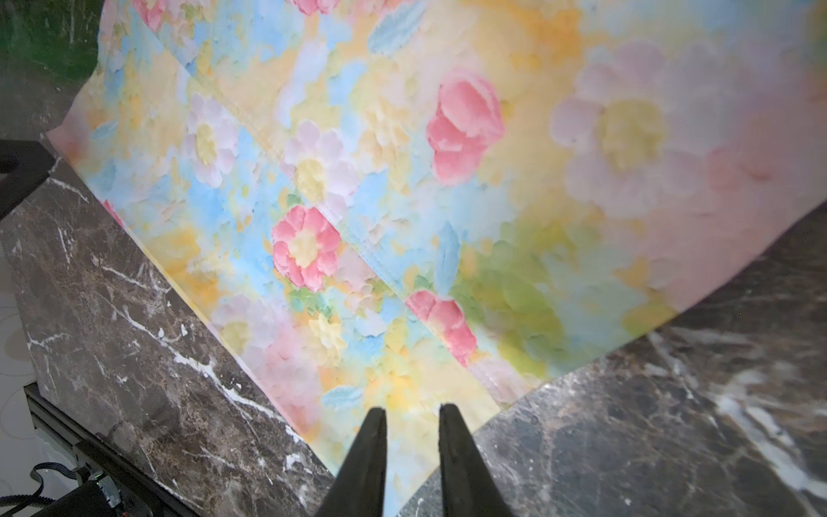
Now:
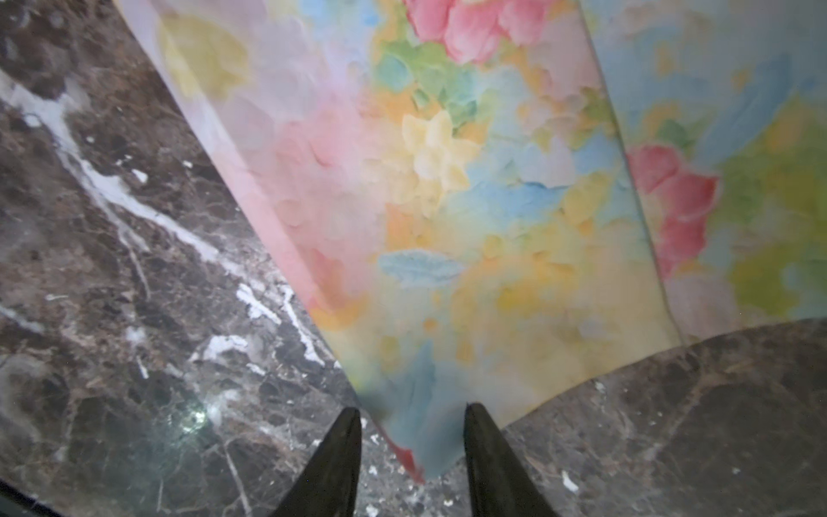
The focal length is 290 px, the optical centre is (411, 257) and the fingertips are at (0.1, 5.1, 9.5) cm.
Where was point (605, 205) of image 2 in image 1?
[408, 334]
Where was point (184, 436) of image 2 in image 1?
[295, 514]
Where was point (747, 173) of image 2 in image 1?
[464, 294]
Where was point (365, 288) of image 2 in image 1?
[317, 417]
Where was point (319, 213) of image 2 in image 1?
[288, 385]
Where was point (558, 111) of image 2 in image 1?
[361, 296]
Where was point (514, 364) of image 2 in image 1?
[410, 444]
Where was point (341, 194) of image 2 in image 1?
[296, 370]
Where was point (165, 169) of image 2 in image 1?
[244, 380]
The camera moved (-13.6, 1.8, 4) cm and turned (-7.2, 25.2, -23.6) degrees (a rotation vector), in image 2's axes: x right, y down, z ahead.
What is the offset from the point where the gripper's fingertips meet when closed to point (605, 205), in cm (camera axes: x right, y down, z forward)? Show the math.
Same point in image 1: (408, 334)
Lens distortion: small
Corrected for the turn = (408, 334) rotated by (7.2, -25.2, 23.6) degrees = (248, 267)
Parallax in x = 248 - 605 = -357 px
Pixels from centre = 248 - 411 = -163 px
Depth = (focal length * move right - pixels from centre * move ahead) / parallax = (290 * (-13.6) - (-163) * 4) / (-357) = (-3944 - (-652)) / (-357) = -3292 / (-357) = 9.2 cm
Right of the camera ~ 6.2 cm
Down from the camera ~ -1.5 cm
Offset = (right, down, depth) - fingertips = (6.2, -1.5, 9.2) - (0.1, 5.1, 9.5) = (6.1, -6.6, -0.3) cm
Would closing now pinch that exact spot? no
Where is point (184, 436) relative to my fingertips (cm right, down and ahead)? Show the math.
Same point in image 1: (295, 514)
Lens distortion: small
Corrected for the turn = (295, 514) rotated by (7.2, -25.2, 23.6) degrees = (-8, 434)
Parallax in x = -8 - 184 = -192 px
Pixels from centre = -8 - 411 = -419 px
Depth = (focal length * move right - pixels from centre * move ahead) / parallax = (290 * (-13.6) - (-419) * 4) / (-192) = (-3944 - (-1676)) / (-192) = -2268 / (-192) = 11.8 cm
Right of the camera ~ -9.3 cm
Down from the camera ~ 6.8 cm
Offset = (right, down, depth) - fingertips = (-9.3, 6.8, 11.8) - (0.1, 5.1, 9.5) = (-9.4, 1.7, 2.3) cm
Would closing now pinch that exact spot? no
